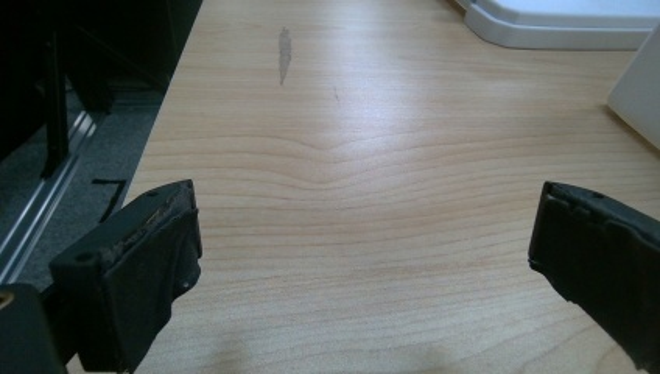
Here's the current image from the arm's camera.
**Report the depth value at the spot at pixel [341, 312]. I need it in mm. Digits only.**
124

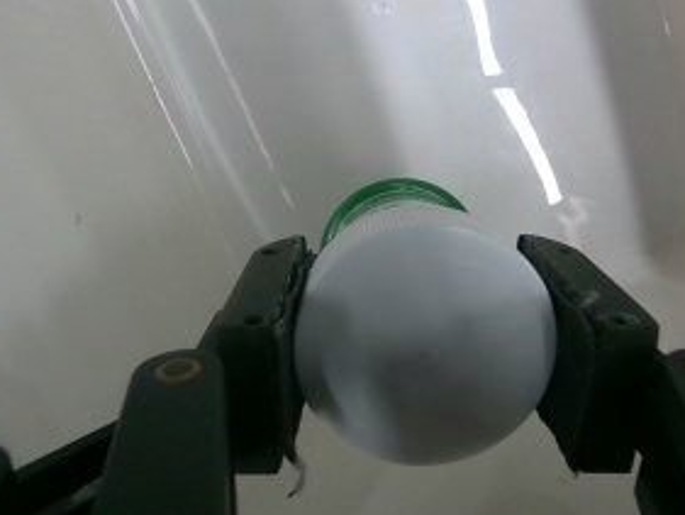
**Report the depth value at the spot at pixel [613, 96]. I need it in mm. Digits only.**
154

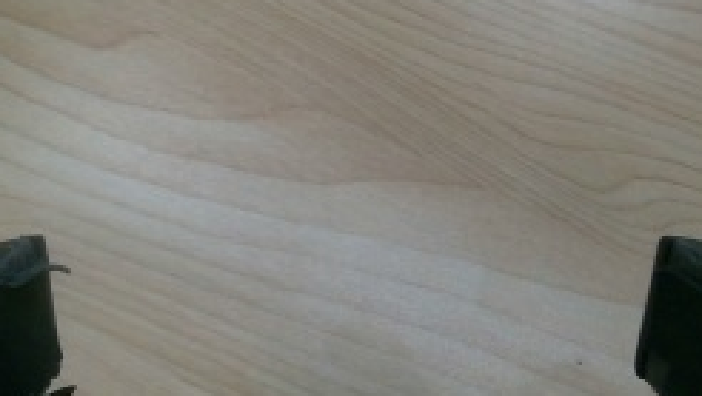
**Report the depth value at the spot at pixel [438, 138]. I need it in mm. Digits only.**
183

